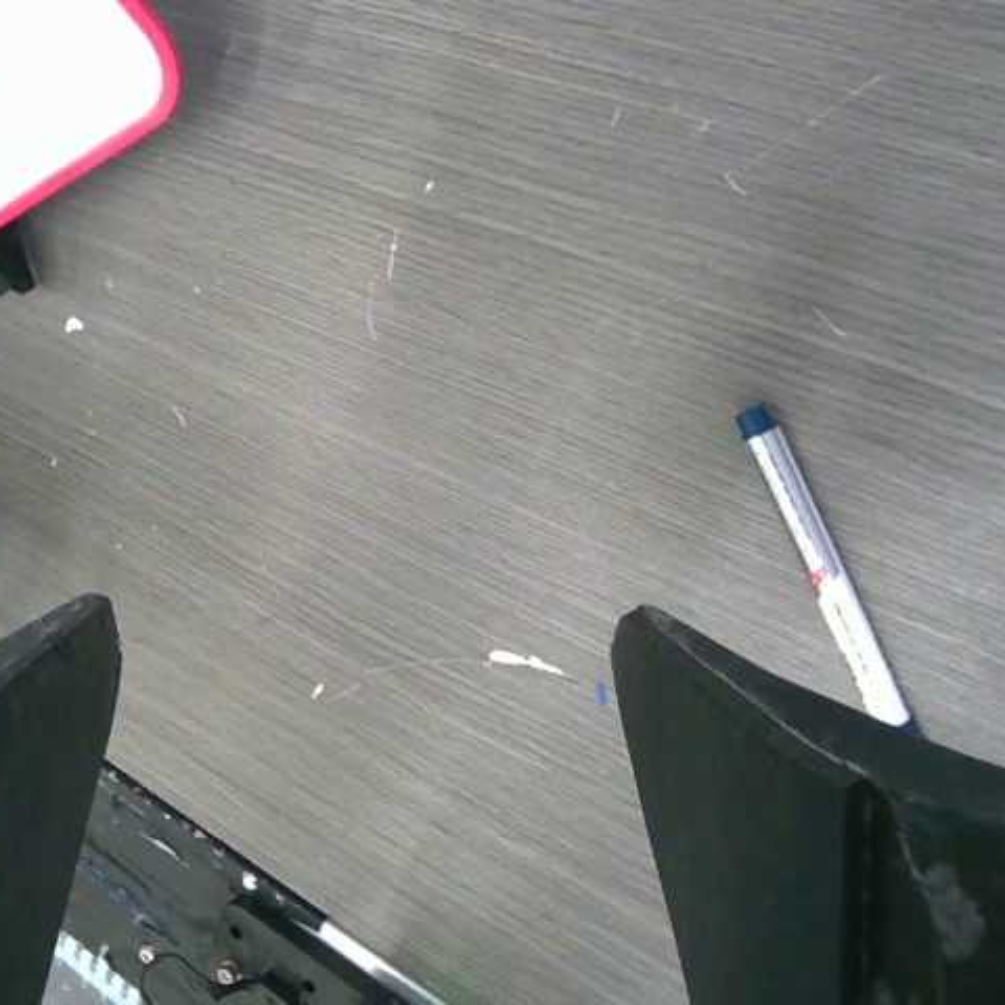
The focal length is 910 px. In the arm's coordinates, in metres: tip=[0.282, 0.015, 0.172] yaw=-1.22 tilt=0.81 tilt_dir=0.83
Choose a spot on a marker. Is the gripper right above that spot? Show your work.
Marker: at (840, 606)
Spot straight below the gripper: (593, 487)
Offset right in the image ≈ 0.075 m
Offset up in the image ≈ -0.028 m
Image right, in the arm's axes = (cos(yaw), sin(yaw)) = (cos(-1.22), sin(-1.22)) = (0.344, -0.939)
Image up, in the arm's axes = (-sin(yaw), cos(yaw)) = (0.939, 0.344)
Move = offset right × image right + offset up × image up = 0.075 × (0.344, -0.939) + (-0.028) × (0.939, 0.344) = (0.000, -0.080) m
New position = tip + move = (0.282, 0.015) + (0.000, -0.080) = (0.282, -0.065) m
Distance to move = √(0.000² + (-0.080)²) = 0.080 m
Lined up (within 0.02 m)? 0.080 ≥ 0.02, so no
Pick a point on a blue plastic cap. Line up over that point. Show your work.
Blue plastic cap: at (754, 419)
Spot straight below the gripper: (593, 487)
Offset right in the image ≈ 0.048 m
Offset up in the image ≈ 0.025 m
Image right, in the arm's axes = (cos(yaw), sin(yaw)) = (cos(-1.22), sin(-1.22)) = (0.344, -0.939)
Image up, in the arm's axes = (-sin(yaw), cos(yaw)) = (0.939, 0.344)
Move = offset right × image right + offset up × image up = 0.048 × (0.344, -0.939) + 0.025 × (0.939, 0.344) = (0.040, -0.036) m
New position = tip + move = (0.282, 0.015) + (0.040, -0.036) = (0.322, -0.021) m
Distance to move = √(0.040² + (-0.036)²) = 0.054 m
Lined up to begin with (within 0.02 m)? 0.054 ≥ 0.02, so no
